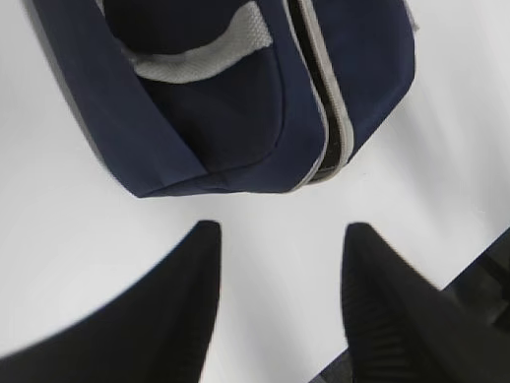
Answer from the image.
Q1. What about the bag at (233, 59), within 220 mm of the jaw tips?
A1. yes

